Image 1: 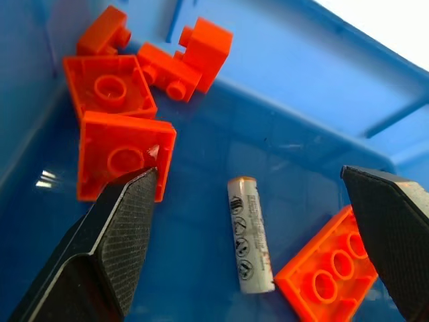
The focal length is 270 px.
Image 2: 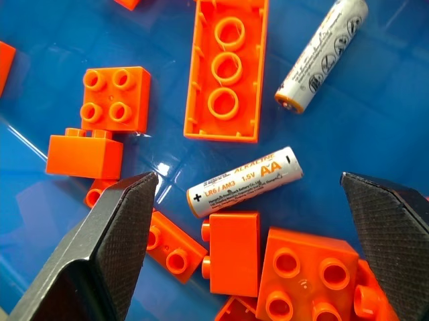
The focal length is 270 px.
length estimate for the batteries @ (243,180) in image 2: 51 millimetres
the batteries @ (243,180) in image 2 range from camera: 114 millimetres
